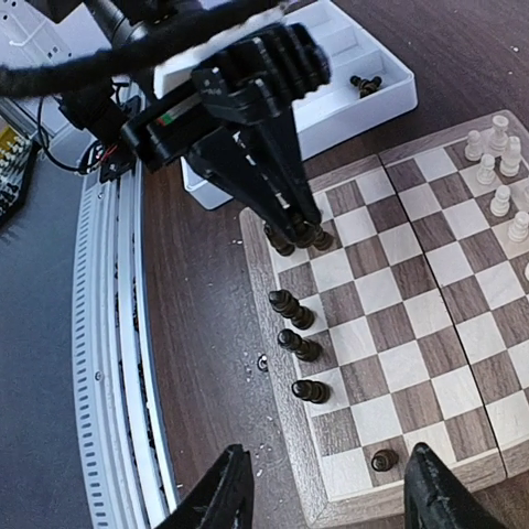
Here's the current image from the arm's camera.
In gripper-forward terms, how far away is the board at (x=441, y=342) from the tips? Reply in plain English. Counting only the direction the gripper points, the board at (x=441, y=342) is ahead of the jaw tips by 144 millimetres.
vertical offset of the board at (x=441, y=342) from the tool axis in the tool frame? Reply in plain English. The up/down offset of the board at (x=441, y=342) from the tool axis, in gripper coordinates, is 65 millimetres down.
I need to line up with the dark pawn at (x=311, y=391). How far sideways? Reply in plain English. To line the gripper up with the dark pawn at (x=311, y=391), it needs to move 8 millimetres left.
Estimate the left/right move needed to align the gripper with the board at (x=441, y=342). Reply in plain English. The horizontal offset in the image from the tool tip to the board at (x=441, y=342) is 82 millimetres right.
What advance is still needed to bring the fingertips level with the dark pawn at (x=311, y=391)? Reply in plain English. Only counting the approach direction, the dark pawn at (x=311, y=391) is forward of the fingertip plane by 117 millimetres.
